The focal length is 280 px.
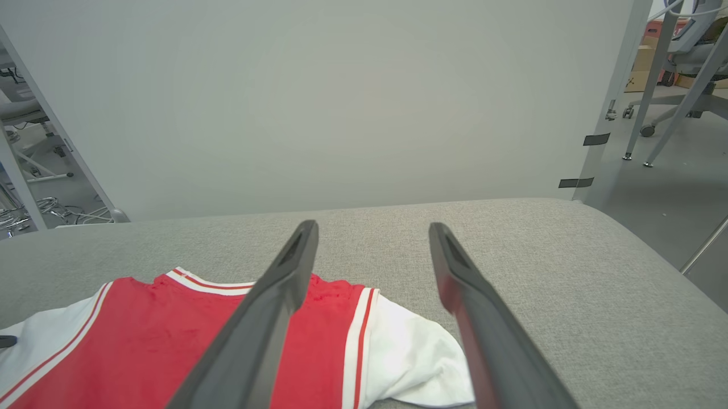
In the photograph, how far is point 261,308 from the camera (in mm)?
69

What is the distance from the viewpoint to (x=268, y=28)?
475 mm

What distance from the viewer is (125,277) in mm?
316

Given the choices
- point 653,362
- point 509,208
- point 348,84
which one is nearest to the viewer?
point 653,362

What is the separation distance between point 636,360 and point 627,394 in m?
0.033

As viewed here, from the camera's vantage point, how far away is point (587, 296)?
253 millimetres

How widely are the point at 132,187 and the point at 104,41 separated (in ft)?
1.177

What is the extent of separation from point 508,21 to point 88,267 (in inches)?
27.66

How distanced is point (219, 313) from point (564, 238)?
0.385 m

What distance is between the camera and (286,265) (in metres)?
0.083

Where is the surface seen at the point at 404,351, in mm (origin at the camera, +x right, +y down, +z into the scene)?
(31, 113, 211)

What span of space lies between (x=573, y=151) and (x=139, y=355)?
0.711 metres

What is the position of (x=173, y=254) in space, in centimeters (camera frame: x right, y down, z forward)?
(-24.8, 6.6, 35.9)

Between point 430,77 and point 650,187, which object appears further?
point 650,187

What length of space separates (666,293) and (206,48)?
734 millimetres

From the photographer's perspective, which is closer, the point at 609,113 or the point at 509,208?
the point at 509,208

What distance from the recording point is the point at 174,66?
52.8 centimetres

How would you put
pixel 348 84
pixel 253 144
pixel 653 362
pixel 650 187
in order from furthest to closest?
pixel 650 187, pixel 253 144, pixel 348 84, pixel 653 362

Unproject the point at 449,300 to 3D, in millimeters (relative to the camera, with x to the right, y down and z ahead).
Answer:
(26, 30, 84)

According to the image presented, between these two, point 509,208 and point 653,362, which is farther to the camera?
point 509,208

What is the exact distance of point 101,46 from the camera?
1.709 feet

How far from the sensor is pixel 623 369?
0.644 ft

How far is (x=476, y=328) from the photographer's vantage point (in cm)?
6.9
